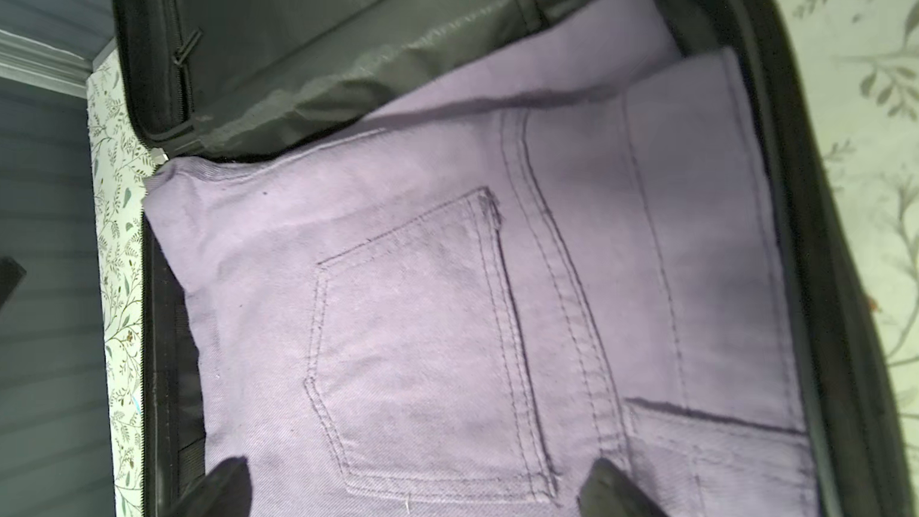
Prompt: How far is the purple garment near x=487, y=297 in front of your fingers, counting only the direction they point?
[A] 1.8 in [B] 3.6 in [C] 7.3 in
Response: B

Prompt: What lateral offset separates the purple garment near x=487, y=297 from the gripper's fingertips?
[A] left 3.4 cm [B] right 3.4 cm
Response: B

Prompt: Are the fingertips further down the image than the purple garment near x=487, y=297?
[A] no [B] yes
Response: B

